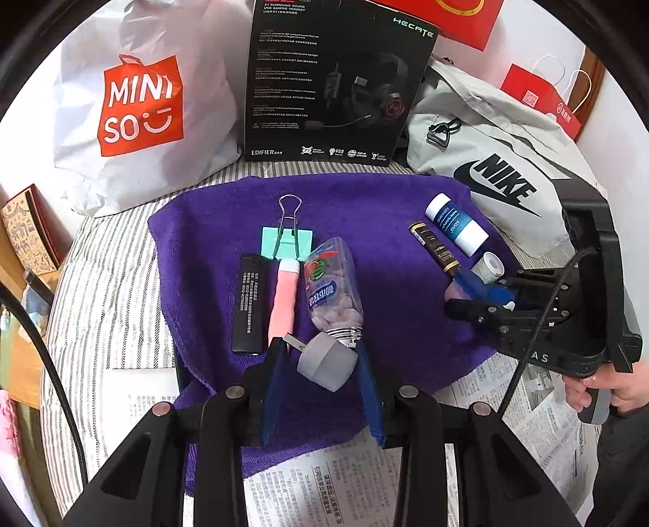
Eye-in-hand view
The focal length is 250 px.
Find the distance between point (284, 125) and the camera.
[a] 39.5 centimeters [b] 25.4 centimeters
[b]
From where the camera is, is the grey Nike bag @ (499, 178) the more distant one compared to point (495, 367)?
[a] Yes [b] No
[a]
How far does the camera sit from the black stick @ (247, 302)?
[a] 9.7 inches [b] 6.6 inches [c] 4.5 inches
[b]
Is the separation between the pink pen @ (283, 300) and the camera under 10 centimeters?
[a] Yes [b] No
[b]
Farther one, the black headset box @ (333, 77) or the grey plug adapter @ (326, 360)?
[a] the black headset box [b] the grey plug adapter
[a]
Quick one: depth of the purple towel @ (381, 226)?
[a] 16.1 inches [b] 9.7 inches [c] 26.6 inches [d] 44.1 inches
[b]
